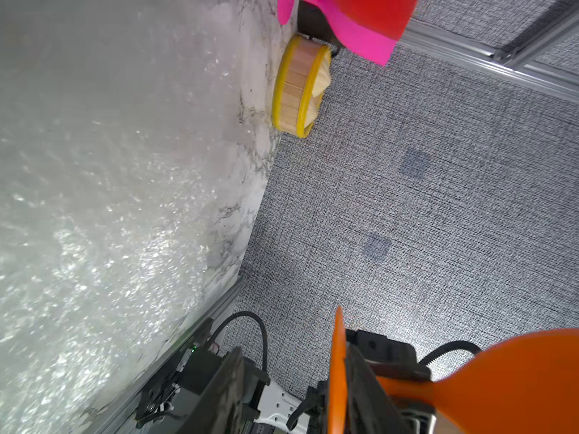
camera range to point (173, 284):
31 centimeters
point (259, 60)/point (103, 29) closer to camera:
point (103, 29)
Distance (point (259, 60), point (75, 363)):
36 centimeters
point (75, 363) range from camera:
19 centimeters
point (438, 35)–point (328, 289) distance:
67 centimeters
point (328, 289) camera depth:
69 centimeters
